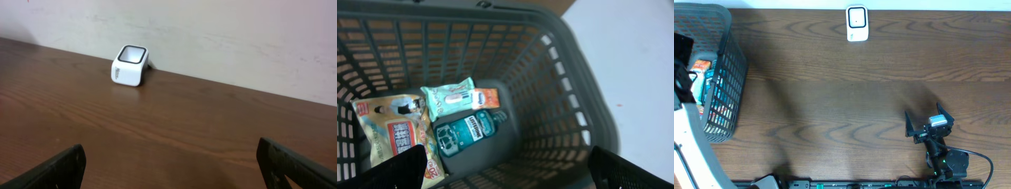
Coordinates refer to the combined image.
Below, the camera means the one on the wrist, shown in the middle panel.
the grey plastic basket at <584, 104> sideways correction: 5.4 inches right
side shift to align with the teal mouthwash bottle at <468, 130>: 3.4 inches left
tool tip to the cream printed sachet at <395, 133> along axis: 7.3 inches
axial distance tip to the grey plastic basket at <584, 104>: 7.6 inches
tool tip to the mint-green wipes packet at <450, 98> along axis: 11.5 inches
